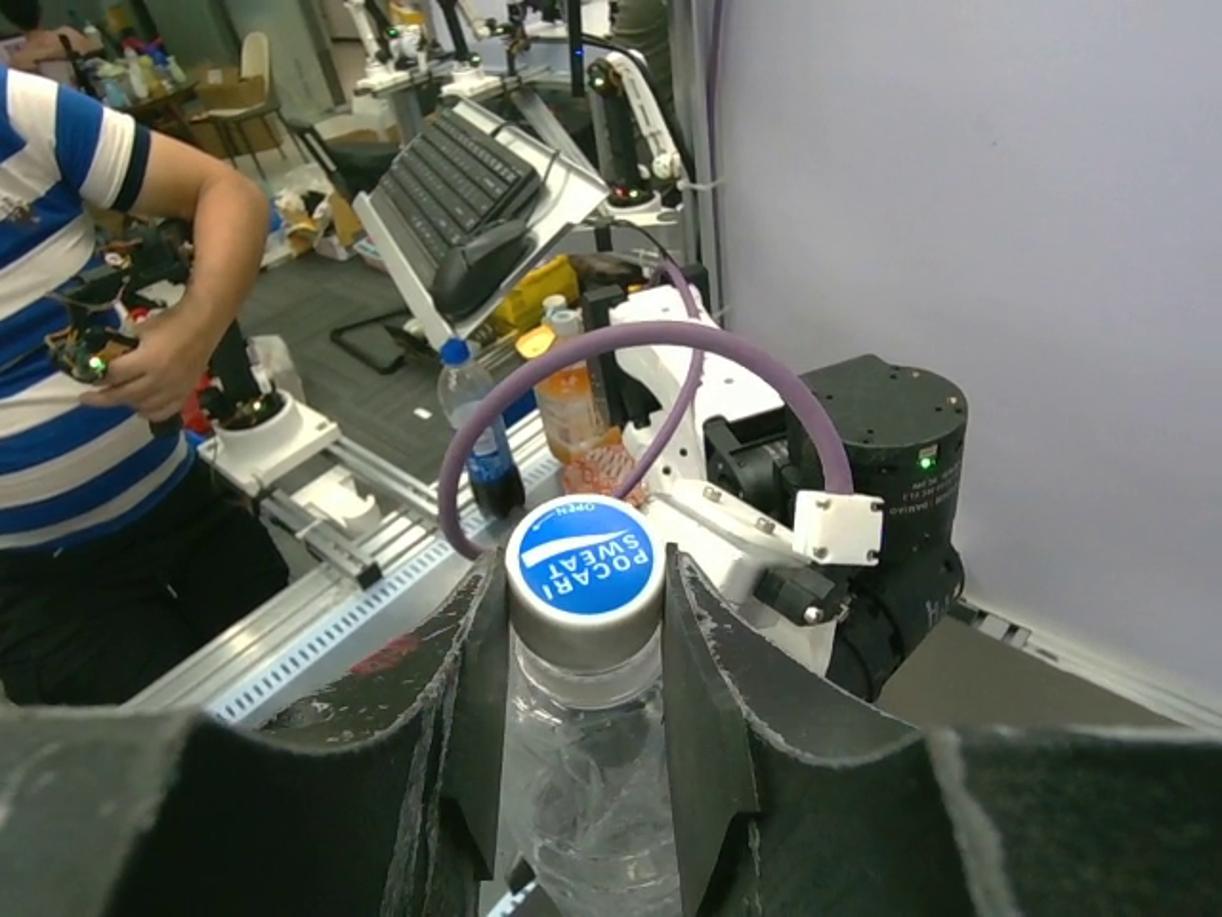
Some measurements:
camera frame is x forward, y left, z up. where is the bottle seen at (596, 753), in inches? 6.4, 0.1, -2.5
